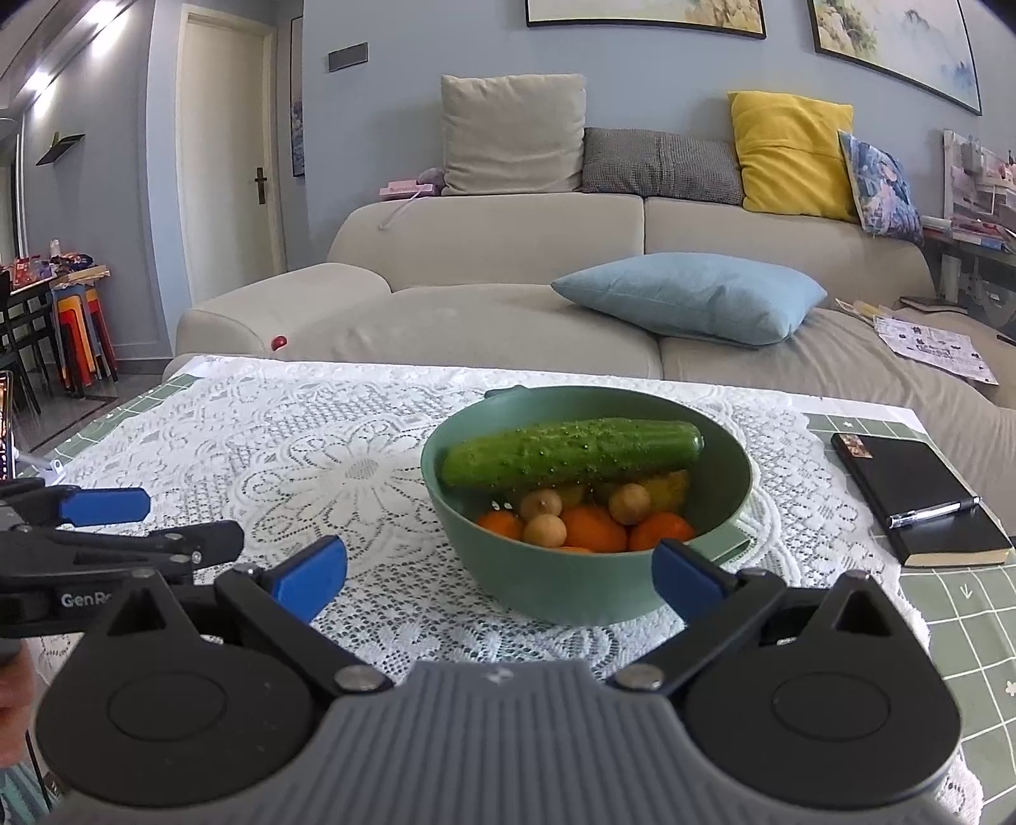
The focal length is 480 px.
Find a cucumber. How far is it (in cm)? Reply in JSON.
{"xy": [572, 454], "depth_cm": 27.1}
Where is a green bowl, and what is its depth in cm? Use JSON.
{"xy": [572, 591], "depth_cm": 20.9}
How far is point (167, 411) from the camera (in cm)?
56.5
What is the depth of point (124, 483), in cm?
39.5
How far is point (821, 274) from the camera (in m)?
1.072
